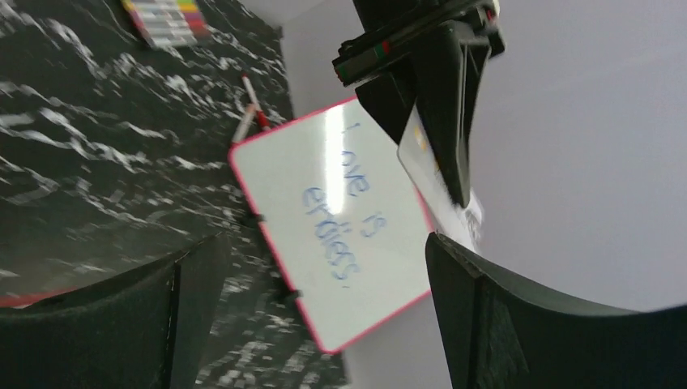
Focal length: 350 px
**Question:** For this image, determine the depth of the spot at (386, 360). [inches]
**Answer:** 29.9in

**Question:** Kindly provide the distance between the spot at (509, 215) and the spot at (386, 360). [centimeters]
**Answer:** 39.9cm

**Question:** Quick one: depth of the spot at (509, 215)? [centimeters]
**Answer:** 67.4cm

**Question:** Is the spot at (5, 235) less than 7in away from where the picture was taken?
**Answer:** No

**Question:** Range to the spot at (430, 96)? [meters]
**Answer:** 0.162m

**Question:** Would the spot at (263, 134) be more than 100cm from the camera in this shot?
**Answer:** No

